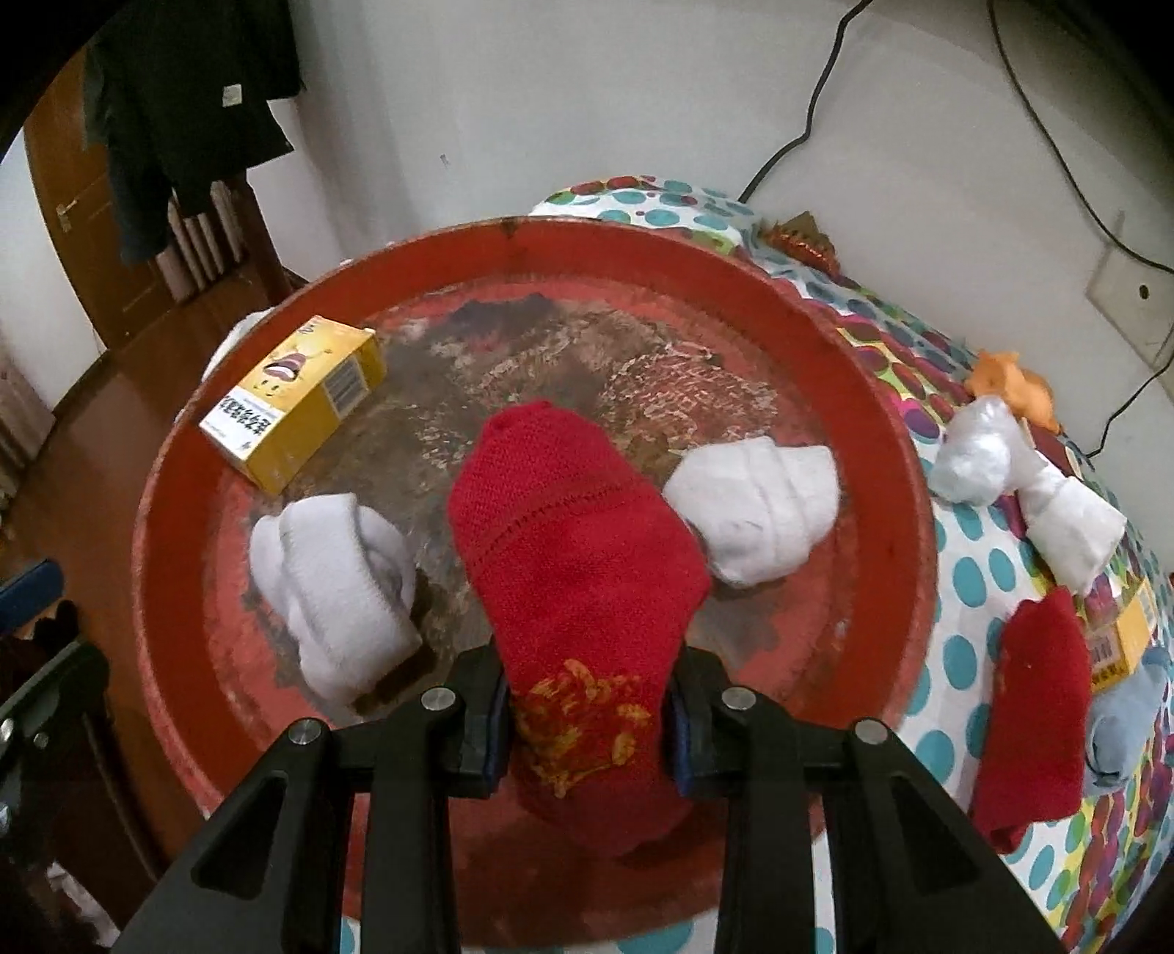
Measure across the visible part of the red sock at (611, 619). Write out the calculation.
Real span ≈ 4.6 cm
Endpoints: (499, 648), (705, 596)
Span in the image = √((705 - 499)² + (648 - 596)²) = 212 px
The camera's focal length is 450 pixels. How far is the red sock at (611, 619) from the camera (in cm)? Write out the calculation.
Distance = focal length · real span / span in the image = 450 · 4.6 / 212 = 9.8 cm
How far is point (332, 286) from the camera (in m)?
0.209
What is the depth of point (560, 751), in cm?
8.1
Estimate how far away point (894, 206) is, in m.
0.228
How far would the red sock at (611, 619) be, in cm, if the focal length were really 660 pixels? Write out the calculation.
Distance = focal length · real span / span in the image = 660 · 4.6 / 212 = 14.3 cm
